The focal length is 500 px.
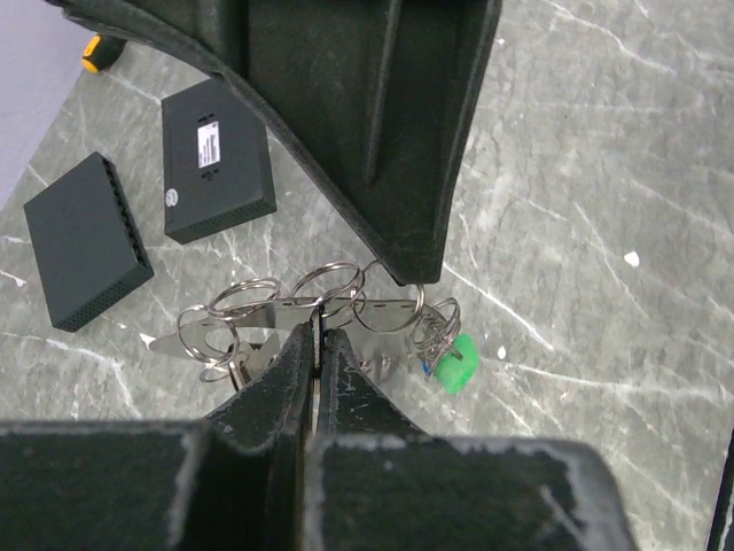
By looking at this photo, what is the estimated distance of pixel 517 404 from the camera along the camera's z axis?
0.327 metres

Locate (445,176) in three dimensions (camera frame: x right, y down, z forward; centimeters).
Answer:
(2.1, -2.7, 13.4)

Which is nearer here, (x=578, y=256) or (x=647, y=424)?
(x=647, y=424)

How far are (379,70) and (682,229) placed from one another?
0.985 ft

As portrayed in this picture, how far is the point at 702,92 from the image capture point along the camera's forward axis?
36.2 centimetres

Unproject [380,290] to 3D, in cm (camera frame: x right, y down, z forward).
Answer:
(1.0, 1.2, 38.2)

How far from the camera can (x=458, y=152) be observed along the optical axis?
0.131 metres

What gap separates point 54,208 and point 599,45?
52.2 cm

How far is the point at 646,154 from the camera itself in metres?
0.359

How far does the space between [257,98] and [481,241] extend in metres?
0.281

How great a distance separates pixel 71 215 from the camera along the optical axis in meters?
0.476

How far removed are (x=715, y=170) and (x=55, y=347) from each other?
22.15 inches

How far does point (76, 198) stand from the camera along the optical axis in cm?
48.2

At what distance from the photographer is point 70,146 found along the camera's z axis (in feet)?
1.810

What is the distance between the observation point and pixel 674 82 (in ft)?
1.215

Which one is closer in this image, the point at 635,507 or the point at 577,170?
the point at 635,507

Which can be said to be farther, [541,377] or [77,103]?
[77,103]
